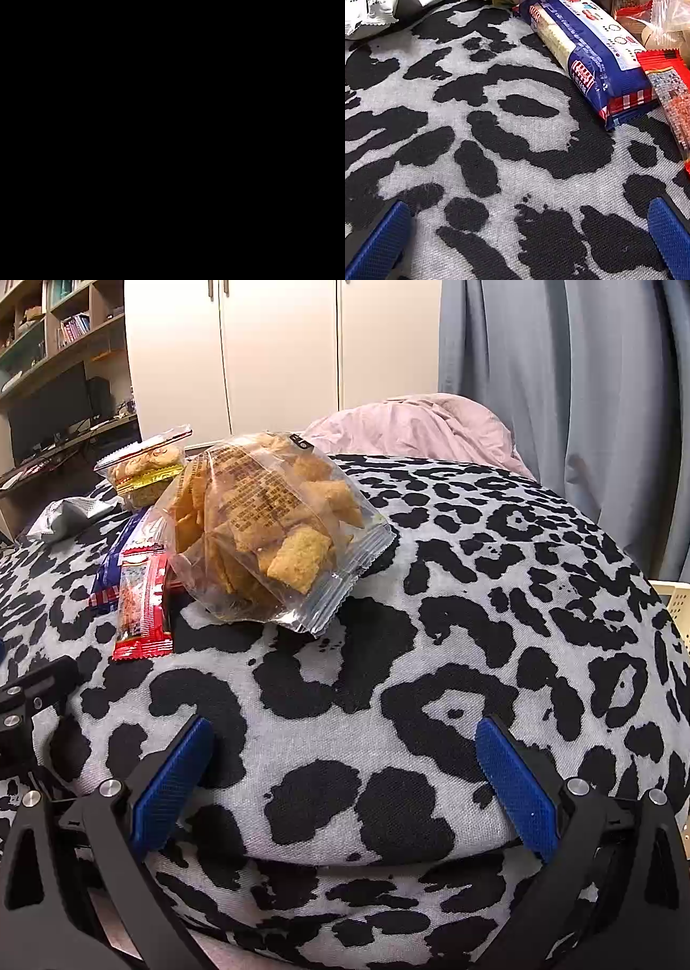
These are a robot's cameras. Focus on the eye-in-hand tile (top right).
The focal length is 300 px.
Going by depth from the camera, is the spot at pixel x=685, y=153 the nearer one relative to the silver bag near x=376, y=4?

Yes

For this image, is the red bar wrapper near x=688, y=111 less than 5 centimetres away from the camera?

No

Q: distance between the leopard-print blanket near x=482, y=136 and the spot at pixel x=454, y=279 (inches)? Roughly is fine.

3

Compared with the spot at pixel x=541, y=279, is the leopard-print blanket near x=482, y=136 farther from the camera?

Yes

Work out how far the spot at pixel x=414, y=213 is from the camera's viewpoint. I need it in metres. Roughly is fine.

0.12

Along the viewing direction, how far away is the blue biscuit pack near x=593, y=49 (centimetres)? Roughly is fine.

15

